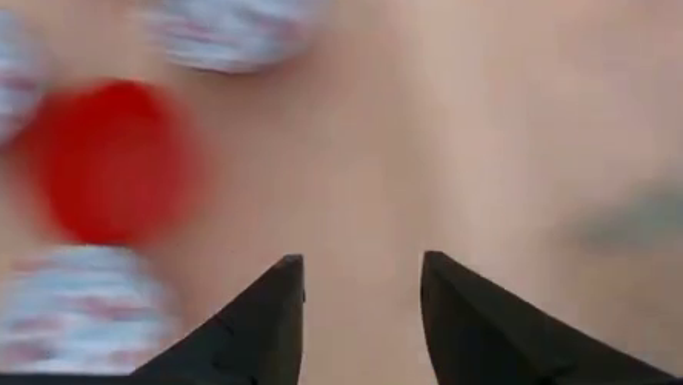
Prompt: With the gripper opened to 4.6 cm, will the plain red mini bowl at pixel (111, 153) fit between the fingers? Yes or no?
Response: no

